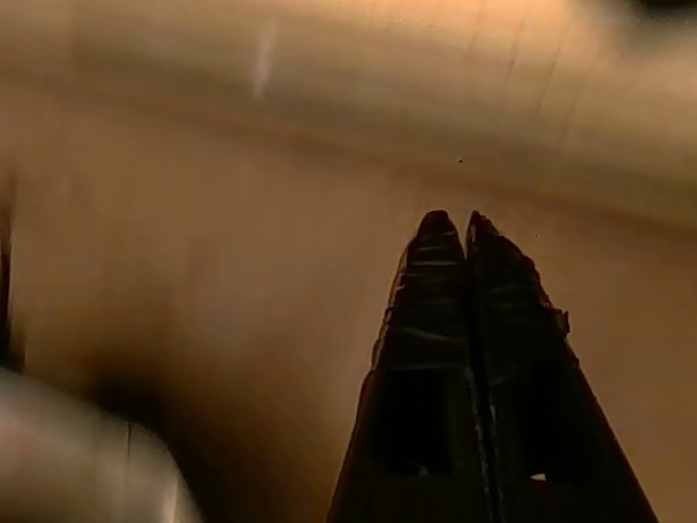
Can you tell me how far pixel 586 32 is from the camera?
0.40 m

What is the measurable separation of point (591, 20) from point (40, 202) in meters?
0.76

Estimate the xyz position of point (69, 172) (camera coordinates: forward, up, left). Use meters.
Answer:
(0.950, 0.111, 0.347)

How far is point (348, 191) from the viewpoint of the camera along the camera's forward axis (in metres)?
0.89

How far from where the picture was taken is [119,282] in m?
0.92

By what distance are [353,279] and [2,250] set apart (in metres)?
0.45

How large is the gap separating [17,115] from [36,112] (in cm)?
2.5

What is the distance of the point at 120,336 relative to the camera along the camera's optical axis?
2.985 feet

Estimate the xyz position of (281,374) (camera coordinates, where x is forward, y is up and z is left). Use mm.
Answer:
(871, -134, 77)

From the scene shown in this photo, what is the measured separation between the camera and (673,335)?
0.78 m

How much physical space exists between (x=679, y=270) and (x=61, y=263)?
0.73 m

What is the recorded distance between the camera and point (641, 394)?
0.78 metres

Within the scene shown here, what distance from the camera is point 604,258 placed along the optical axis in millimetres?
811

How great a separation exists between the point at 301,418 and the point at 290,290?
150 millimetres

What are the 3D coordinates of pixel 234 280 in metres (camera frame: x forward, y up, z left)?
(0.899, -0.024, 0.135)

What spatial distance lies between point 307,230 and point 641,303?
39.2 centimetres

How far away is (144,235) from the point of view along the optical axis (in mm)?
924

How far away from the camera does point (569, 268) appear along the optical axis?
817 mm
